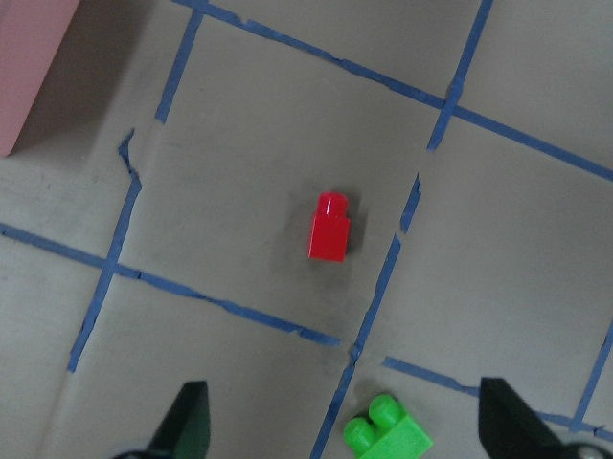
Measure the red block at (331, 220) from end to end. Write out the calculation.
Actual size ≈ 5.8 cm
Endpoints: (325, 259), (336, 193)
Size in the image = √((336 - 325)² + (259 - 193)²) = 67 px
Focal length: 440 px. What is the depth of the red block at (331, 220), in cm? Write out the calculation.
Distance = focal length · actual size / size in the image = 440 · 5.8 / 67 = 38.1 cm
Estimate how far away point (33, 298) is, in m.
0.392
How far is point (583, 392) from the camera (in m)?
0.439
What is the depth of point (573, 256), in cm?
42.7
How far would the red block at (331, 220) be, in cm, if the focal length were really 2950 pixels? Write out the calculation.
Distance = focal length · actual size / size in the image = 2950 · 5.8 / 67 = 255.4 cm
